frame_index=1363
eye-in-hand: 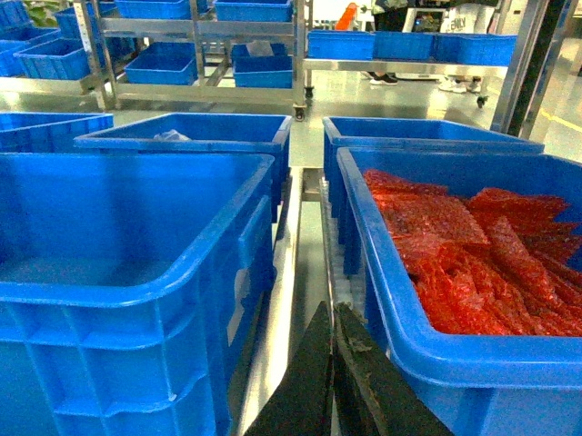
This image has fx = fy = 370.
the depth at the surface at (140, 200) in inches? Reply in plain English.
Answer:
19.4 in.
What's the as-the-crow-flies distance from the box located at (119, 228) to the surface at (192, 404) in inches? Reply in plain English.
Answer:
They're about 14.3 in apart.
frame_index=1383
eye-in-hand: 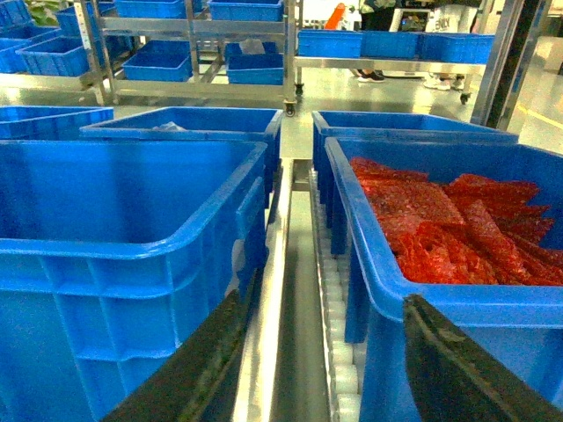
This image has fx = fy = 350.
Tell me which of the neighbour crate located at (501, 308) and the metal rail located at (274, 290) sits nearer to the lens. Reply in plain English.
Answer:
The neighbour crate is closest.
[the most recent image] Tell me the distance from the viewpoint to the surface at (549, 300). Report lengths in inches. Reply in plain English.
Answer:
About 7.0 in.
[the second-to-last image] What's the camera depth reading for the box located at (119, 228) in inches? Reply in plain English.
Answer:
The depth is 20.3 in.
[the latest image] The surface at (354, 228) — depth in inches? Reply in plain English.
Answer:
Estimated at 10.8 in.
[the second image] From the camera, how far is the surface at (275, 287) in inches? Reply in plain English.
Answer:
Its depth is about 19.4 in.
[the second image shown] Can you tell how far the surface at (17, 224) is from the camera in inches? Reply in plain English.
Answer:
Maybe 22.0 in.
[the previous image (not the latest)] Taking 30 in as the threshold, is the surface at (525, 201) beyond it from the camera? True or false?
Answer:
false
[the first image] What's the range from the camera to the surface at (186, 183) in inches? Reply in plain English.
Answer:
I'd estimate 18.8 in.
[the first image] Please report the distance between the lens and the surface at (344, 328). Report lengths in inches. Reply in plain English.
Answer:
Around 3.3 in.
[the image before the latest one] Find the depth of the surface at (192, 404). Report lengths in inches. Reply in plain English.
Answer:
8.8 in or so.
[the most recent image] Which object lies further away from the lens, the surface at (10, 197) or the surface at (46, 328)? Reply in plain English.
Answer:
The surface at (10, 197) lies farther out.
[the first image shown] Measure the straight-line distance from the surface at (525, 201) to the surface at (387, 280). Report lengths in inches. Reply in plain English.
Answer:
Around 16.2 in.
